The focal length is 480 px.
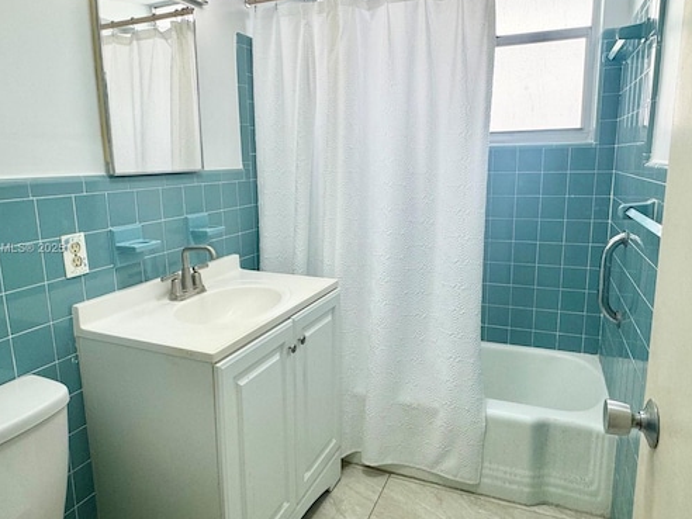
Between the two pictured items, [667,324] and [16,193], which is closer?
[667,324]

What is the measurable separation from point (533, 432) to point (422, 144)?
127cm

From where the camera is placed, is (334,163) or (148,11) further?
(334,163)

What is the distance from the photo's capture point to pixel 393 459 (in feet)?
7.18

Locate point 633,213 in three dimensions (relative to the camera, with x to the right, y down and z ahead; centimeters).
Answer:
(90, -15, 151)

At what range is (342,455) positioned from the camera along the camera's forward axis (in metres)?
2.20

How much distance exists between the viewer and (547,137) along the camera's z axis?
2548 mm

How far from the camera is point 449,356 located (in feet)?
6.67

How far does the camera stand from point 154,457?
4.69ft

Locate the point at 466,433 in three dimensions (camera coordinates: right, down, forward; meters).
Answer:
(0.51, 0.74, 2.05)

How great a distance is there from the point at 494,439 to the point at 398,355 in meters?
0.53

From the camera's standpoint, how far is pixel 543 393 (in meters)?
2.58

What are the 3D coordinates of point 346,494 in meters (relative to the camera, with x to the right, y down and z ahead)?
(0.00, 1.01, 2.08)

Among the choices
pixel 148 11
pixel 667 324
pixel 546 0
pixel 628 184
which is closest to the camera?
pixel 667 324

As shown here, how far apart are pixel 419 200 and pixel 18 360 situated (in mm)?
1492

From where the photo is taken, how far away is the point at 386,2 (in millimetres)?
1905

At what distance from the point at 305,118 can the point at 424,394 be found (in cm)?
134

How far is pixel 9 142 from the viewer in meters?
1.26

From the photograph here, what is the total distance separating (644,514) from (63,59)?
1.75 m

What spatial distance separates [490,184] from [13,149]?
84.0 inches

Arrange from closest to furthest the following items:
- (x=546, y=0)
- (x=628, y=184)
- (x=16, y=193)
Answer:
(x=16, y=193)
(x=628, y=184)
(x=546, y=0)

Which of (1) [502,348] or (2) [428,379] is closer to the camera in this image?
(2) [428,379]

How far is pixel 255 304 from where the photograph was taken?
6.23 ft
